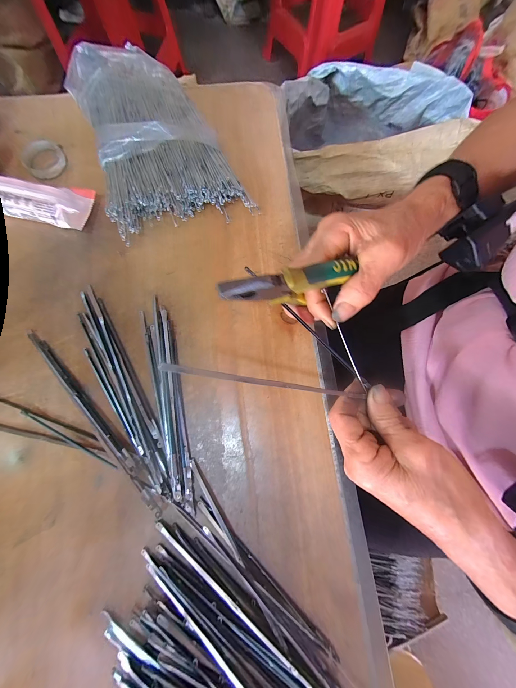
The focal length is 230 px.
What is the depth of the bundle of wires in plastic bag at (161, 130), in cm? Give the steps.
Opposite edges: (127, 43), (186, 219)
Actual size ≈ 22.0 cm
Size in pixels = √((186 - 127)² + (219 - 43)²) = 186 px
Distance from the camera = focal length × actual size / size in pixels = 230 × 22.0 / 186 = 27.2 cm
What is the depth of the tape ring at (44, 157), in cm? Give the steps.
Opposite edges: (21, 160), (67, 160)
Actual size ≈ 5.6 cm
Size in pixels = 67 - 21 = 46 px
Distance from the camera = focal length × actual size / size in pixels = 230 × 5.6 / 46 = 28.0 cm
